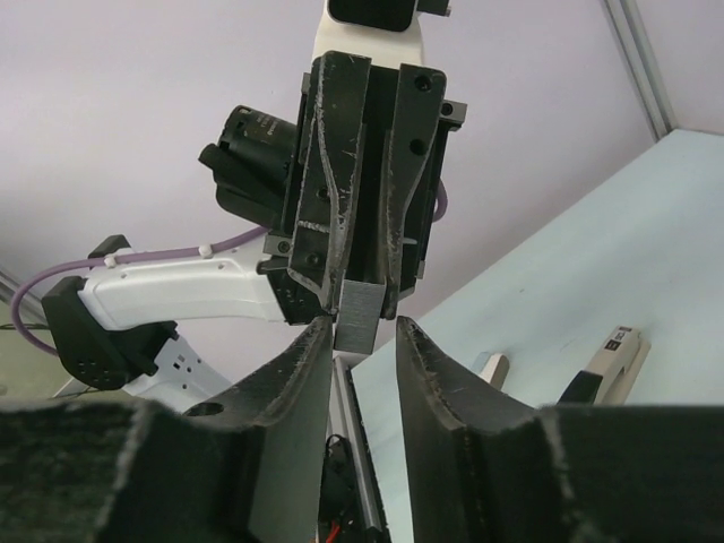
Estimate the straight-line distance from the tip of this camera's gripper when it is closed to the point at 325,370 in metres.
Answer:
0.03

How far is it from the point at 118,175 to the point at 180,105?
5.61 inches

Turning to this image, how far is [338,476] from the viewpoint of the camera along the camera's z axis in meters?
0.60

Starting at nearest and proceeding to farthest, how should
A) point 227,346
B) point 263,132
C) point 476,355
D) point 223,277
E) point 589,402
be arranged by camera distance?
point 263,132, point 223,277, point 589,402, point 476,355, point 227,346

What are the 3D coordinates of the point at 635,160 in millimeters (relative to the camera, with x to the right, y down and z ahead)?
(472, -202, 771)

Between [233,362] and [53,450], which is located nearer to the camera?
[53,450]

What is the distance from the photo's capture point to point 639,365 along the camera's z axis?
485 mm

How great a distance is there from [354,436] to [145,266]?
42.1 cm

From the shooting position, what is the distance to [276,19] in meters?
0.60

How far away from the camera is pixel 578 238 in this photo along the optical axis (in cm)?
71.3

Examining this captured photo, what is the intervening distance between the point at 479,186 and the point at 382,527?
53.8 centimetres

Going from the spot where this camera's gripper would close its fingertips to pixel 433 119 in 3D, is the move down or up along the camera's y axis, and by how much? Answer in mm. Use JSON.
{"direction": "up", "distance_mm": 84}

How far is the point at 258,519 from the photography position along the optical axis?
0.06 metres

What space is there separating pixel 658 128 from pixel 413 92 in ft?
2.46

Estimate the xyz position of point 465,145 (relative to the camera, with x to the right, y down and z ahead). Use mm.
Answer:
(161, -211, 722)

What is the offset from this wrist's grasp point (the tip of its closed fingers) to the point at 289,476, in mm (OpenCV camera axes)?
(-11, 15, -81)

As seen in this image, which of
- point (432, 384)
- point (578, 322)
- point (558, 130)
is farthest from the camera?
point (558, 130)

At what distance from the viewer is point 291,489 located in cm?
7.1

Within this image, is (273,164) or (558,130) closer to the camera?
(273,164)

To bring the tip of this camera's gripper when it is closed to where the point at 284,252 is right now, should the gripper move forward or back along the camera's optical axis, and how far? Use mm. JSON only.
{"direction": "forward", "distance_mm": 184}

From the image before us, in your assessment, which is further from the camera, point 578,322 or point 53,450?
point 578,322

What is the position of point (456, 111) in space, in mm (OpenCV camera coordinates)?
(41, -75, 202)

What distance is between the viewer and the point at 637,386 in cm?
47.8

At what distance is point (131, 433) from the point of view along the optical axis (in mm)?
33

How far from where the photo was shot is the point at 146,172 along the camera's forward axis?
656 mm

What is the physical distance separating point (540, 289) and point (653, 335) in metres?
0.19

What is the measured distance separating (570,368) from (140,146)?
0.66m
